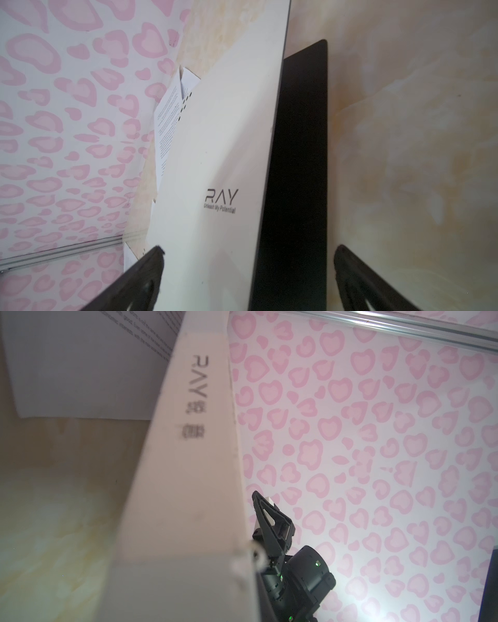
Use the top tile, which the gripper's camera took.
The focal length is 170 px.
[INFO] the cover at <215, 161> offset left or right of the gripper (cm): 3 left
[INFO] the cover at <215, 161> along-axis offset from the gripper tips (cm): 8
